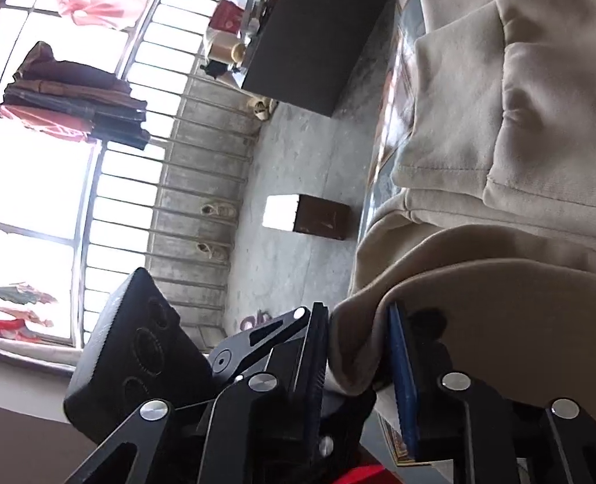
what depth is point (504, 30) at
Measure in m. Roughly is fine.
0.15

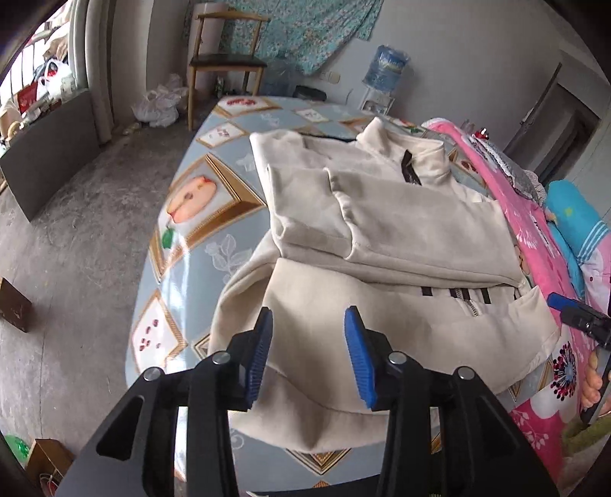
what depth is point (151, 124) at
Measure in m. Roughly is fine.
1.01

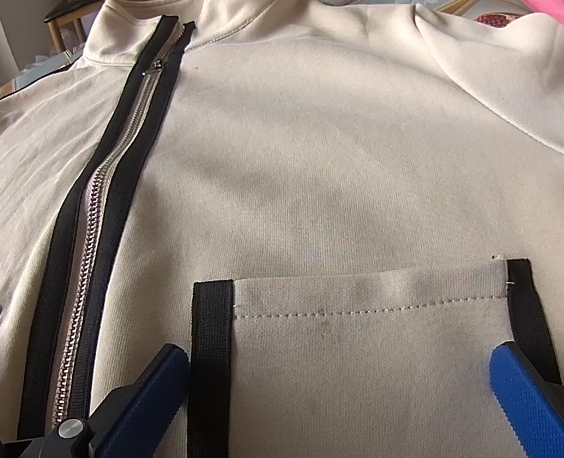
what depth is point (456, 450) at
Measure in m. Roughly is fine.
0.08

